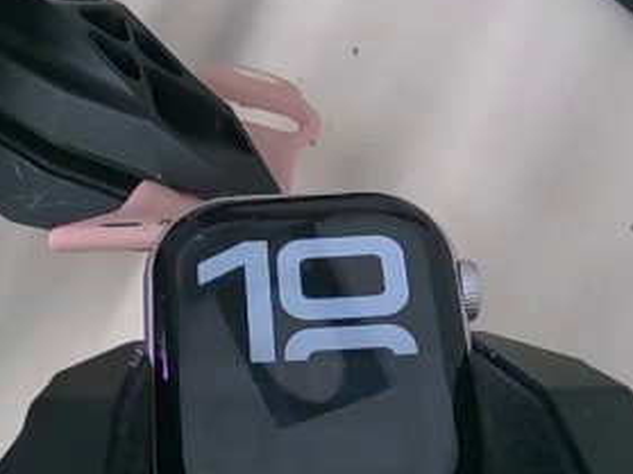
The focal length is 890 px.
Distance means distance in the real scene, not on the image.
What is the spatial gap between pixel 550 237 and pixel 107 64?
12.4 centimetres

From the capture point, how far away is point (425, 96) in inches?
9.16

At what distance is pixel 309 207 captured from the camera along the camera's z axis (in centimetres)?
10.2

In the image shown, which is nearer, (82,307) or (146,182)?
(146,182)

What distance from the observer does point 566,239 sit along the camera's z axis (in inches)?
7.97

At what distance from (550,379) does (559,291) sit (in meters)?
0.118

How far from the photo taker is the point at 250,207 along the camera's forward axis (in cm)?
10.1

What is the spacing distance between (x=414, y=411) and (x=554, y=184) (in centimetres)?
12.5

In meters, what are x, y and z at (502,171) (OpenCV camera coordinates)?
(0.043, -0.015, 0.215)

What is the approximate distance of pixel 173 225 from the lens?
10.0cm

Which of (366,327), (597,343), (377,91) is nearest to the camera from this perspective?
(366,327)

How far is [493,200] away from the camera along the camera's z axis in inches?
8.43

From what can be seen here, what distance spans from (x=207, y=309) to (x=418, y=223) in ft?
0.084

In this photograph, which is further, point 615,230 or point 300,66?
point 300,66

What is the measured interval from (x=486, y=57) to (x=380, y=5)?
38 mm

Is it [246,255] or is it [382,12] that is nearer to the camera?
[246,255]

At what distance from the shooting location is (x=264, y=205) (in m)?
0.102

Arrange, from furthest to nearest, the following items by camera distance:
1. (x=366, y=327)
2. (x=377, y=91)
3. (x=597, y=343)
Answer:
(x=377, y=91), (x=597, y=343), (x=366, y=327)

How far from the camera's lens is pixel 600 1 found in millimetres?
214

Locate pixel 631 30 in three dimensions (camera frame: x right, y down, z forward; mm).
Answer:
(69, -45, 208)

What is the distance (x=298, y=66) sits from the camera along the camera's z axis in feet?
0.850

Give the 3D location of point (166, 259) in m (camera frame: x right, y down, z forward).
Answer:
(-0.017, 0.003, 0.099)
